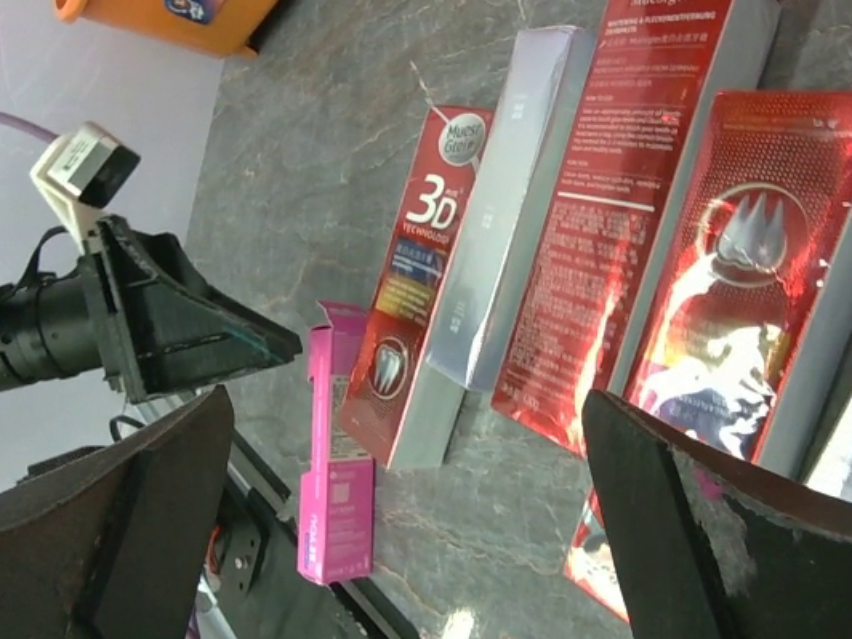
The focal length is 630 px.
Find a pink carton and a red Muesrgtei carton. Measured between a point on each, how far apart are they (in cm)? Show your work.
Pink carton: at (338, 489), depth: about 39.3 cm
Red Muesrgtei carton: at (686, 36), depth: about 23.4 cm
Difference across the image: about 26.1 cm
Depth difference = 39.3 - 23.4 = 15.9 cm
Straight-line distance = sqrt(difference across the image^2 + depth difference^2) = sqrt(26.1^2 + 15.9^2) = 30.6 cm
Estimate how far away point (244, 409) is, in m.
0.564
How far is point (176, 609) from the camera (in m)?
0.113
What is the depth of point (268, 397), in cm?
53.2
